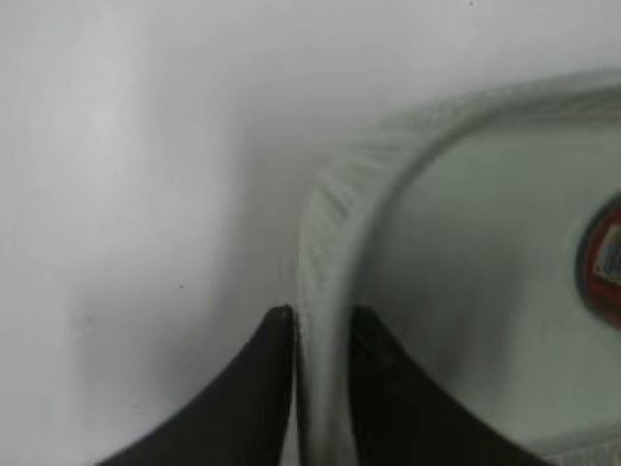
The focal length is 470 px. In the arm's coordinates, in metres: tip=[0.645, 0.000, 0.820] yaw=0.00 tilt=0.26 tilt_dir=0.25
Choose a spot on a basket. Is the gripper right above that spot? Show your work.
Basket: at (330, 233)
Spot straight below the gripper: (290, 282)
Error right in the picture: about 0.013 m
Error up in the picture: about 0.016 m
Picture right, in the arm's axes = (cos(yaw), sin(yaw)) = (cos(0.00), sin(0.00)) = (1.000, 0.000)
Picture up, in the arm's axes = (-sin(yaw), cos(yaw)) = (0.000, 1.000)
Move = error right * picture right + error up * picture up = 0.013 * (1.000, 0.000) + 0.016 * (0.000, 1.000) = (0.013, 0.016) m
Goal = tip + move = (0.645, 0.000) + (0.013, 0.016) = (0.658, 0.016) m
Distance to move = sqrt(0.013^2 + 0.016^2) = 0.021 m
Lined up (within 0.02 m)? 0.021 >= 0.02, so no
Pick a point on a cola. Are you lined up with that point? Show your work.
Cola: at (604, 261)
Spot straight below the gripper: (290, 282)
Error right in the picture: about 0.112 m
Error up in the picture: about 0.002 m
Picture right, in the arm's axes = (cos(yaw), sin(yaw)) = (cos(0.00), sin(0.00)) = (1.000, 0.000)
Picture up, in the arm's axes = (-sin(yaw), cos(yaw)) = (0.000, 1.000)
Move = error right * picture right + error up * picture up = 0.112 * (1.000, 0.000) + 0.002 * (0.000, 1.000) = (0.112, 0.002) m
Goal = tip + move = (0.645, 0.000) + (0.112, 0.002) = (0.757, 0.002) m
Distance to move = sqrt(0.112^2 + 0.002^2) = 0.112 m
Lined up (within 0.02 m)? 0.112 >= 0.02, so no
